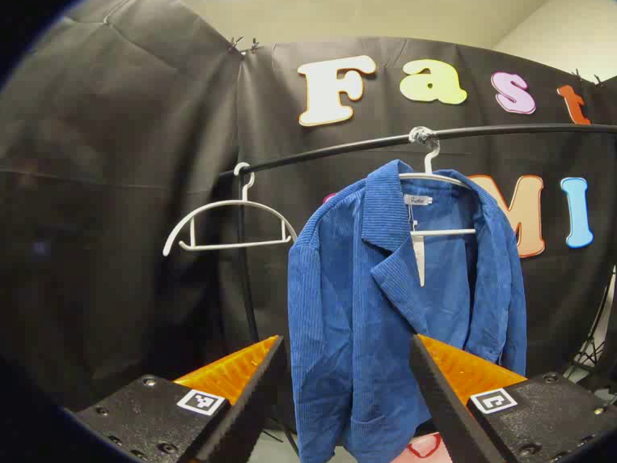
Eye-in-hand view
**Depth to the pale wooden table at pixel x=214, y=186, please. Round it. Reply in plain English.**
I don't see any pale wooden table in this image.

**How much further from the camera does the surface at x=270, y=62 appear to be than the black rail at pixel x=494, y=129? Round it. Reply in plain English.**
Along the optical axis, the surface at x=270, y=62 is offset behind the black rail at pixel x=494, y=129 by 48 centimeters.

